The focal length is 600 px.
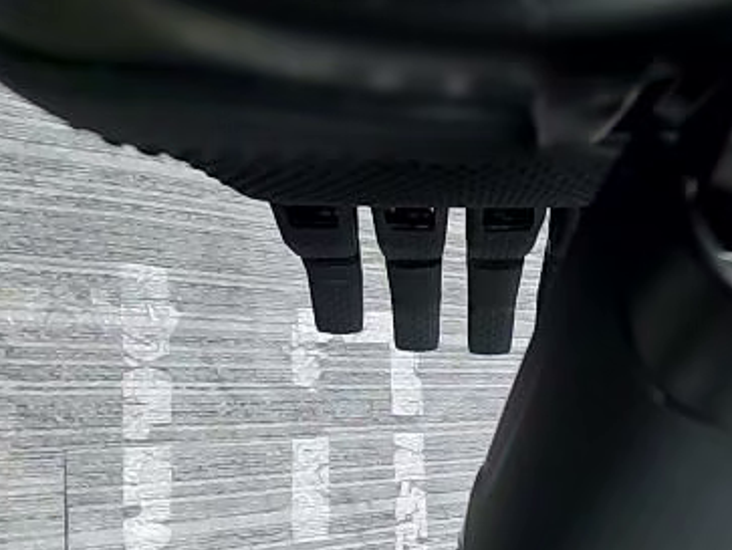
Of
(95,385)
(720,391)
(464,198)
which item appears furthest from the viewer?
(95,385)

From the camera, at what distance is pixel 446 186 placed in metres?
0.065

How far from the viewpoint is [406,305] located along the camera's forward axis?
0.171 meters

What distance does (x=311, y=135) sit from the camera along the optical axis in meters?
0.055

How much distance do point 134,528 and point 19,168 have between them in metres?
0.337

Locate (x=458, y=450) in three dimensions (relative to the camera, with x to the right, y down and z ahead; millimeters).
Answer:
(111, 210, 695)

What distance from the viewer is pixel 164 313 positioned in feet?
2.036

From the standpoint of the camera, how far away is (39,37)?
51 mm

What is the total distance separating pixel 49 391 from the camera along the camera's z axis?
56.4 centimetres

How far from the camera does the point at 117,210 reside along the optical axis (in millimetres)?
630

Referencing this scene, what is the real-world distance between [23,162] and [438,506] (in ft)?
1.732

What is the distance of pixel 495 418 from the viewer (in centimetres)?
72.7

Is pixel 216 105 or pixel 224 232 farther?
pixel 224 232

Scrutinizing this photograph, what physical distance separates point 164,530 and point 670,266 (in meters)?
0.609

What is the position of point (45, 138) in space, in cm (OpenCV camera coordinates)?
(-28.4, -11.8, 62.2)

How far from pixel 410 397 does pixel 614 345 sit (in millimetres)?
665

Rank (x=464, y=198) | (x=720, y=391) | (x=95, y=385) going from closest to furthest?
(x=720, y=391) → (x=464, y=198) → (x=95, y=385)

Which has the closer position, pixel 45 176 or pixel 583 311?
pixel 583 311

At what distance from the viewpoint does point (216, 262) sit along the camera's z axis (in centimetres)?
65.5

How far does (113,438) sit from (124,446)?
0.011 metres

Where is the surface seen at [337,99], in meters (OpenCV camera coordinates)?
(-0.002, -0.013, 0.050)

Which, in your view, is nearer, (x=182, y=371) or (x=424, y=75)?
(x=424, y=75)

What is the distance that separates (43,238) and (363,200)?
595mm
